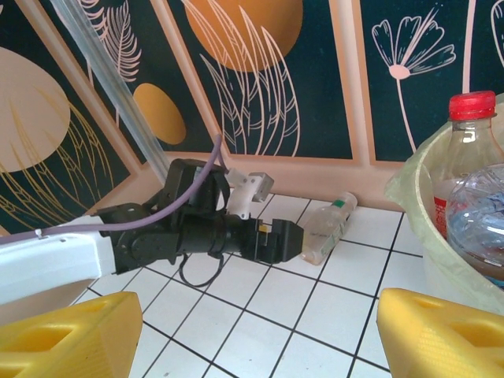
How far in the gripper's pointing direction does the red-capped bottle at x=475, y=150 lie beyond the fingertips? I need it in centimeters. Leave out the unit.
16.4

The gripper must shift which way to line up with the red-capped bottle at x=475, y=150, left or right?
right

